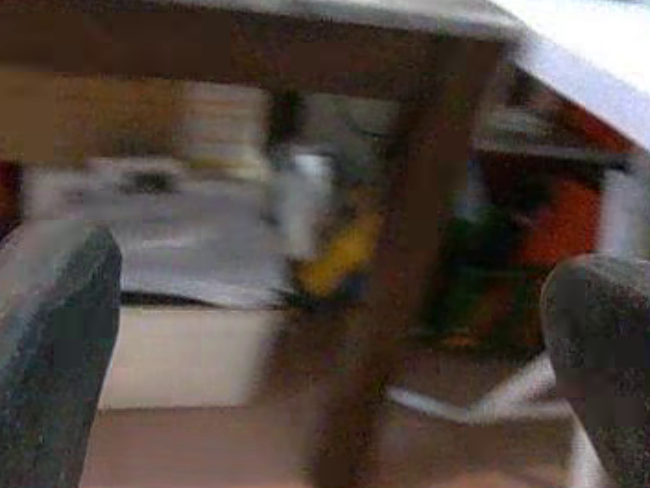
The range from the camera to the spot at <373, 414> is 0.995 meters.
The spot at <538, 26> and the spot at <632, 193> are 0.193 meters apart.
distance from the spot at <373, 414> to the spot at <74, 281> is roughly 0.945 meters
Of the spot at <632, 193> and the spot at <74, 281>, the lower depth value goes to the spot at <74, 281>.
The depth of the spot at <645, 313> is 0.085 meters.
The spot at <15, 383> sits 0.066 meters from the camera.
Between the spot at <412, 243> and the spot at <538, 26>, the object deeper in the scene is the spot at <412, 243>.
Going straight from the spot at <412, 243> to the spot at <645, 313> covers 0.778 meters.
